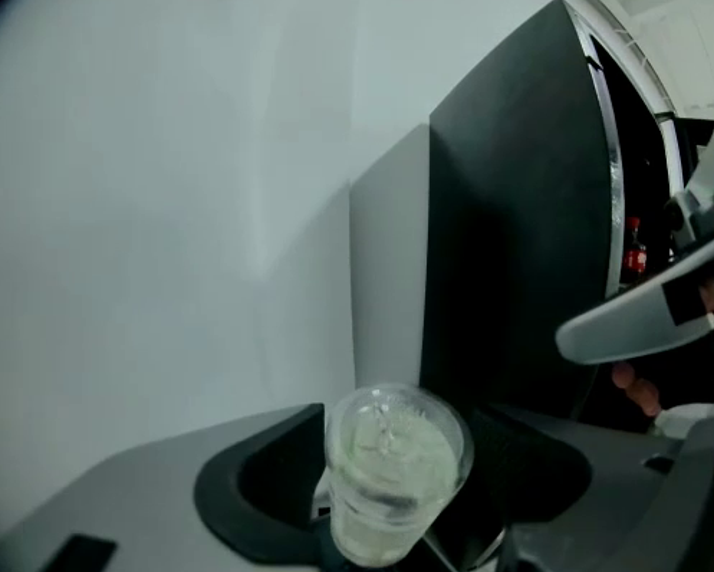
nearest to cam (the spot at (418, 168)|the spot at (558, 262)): spot at (558, 262)
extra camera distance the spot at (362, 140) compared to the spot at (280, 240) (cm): 5.2
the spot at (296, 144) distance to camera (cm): 32.6
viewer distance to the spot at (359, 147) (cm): 40.1
